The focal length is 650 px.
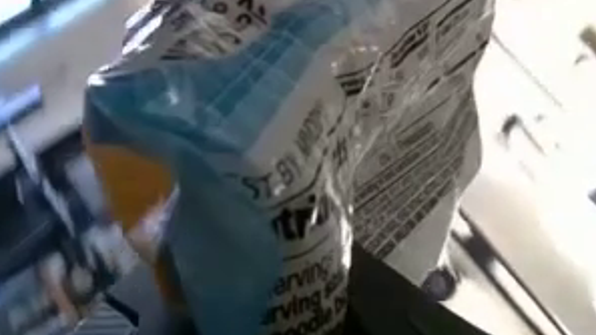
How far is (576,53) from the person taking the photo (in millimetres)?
2597

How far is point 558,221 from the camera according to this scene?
3209 millimetres

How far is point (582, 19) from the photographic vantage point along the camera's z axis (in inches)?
97.59

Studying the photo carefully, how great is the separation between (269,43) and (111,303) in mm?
34

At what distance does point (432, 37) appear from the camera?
9.0 cm

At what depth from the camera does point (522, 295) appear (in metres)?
3.649

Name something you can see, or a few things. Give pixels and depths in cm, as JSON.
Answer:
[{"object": "packet", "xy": [332, 113], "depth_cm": 6.9}]

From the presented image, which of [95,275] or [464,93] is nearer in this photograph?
[464,93]

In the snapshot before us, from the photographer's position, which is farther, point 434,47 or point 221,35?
point 434,47

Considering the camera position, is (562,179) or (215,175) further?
(562,179)

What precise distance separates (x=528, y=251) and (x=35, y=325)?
2493 mm

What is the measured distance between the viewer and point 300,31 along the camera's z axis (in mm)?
67

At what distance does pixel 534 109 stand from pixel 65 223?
2450mm

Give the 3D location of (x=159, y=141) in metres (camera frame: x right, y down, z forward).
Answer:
(-0.013, -0.002, 0.058)

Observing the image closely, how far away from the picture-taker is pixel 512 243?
3.559m

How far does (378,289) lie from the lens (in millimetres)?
80

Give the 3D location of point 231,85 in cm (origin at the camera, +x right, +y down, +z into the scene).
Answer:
(-0.6, -0.8, 6.1)

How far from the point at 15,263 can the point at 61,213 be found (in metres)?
0.388
